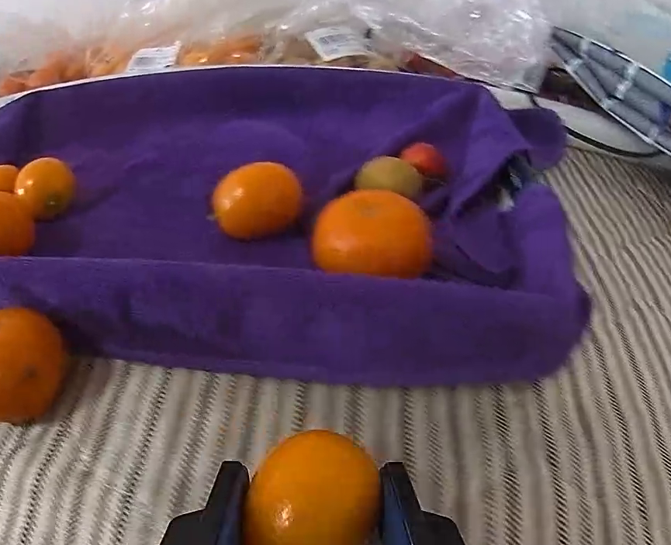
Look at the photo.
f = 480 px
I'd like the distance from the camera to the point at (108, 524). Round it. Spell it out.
Four inches
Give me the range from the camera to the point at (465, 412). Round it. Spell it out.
Six inches
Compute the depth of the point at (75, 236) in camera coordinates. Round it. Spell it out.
Eight inches
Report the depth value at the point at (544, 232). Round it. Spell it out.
Seven inches
